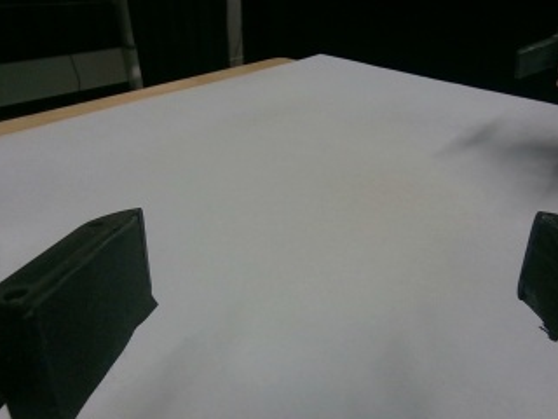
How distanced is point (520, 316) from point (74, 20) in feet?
6.025

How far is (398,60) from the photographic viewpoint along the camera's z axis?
94.8 cm

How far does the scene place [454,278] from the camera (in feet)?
0.752

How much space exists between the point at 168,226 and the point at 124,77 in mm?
1698

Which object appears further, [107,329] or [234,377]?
[234,377]

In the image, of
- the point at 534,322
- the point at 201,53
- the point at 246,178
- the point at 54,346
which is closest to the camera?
the point at 54,346

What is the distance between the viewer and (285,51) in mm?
1304

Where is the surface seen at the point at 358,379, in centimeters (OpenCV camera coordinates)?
(3.7, 7.9, 17.4)

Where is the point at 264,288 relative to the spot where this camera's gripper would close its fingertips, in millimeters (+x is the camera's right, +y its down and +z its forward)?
(-24, 38, 107)

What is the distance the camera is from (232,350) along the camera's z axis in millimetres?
187

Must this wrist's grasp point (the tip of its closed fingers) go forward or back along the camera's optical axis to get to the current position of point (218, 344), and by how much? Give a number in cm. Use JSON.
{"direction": "forward", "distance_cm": 7.6}

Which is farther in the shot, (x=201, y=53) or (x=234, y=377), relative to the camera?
(x=201, y=53)

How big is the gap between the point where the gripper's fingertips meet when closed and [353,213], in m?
0.175

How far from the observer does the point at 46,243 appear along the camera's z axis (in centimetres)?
25.0

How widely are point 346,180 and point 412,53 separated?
2.426 feet

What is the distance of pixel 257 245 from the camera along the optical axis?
0.827 feet

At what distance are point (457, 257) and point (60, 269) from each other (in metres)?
0.238

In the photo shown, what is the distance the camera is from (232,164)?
0.343 metres

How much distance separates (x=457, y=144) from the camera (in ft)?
1.278

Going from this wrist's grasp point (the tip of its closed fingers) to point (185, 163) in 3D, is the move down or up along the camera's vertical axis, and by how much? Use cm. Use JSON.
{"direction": "up", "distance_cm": 4.9}

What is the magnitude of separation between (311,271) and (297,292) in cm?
2.0

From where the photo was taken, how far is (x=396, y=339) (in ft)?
0.632

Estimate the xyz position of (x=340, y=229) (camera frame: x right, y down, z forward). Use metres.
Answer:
(0.044, 0.014, 0.268)

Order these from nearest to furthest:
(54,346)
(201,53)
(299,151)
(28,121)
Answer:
(54,346), (299,151), (28,121), (201,53)

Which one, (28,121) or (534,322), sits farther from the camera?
(28,121)

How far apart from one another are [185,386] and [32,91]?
1724 millimetres

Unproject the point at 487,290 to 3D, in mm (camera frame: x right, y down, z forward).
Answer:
(125, 49, 220)
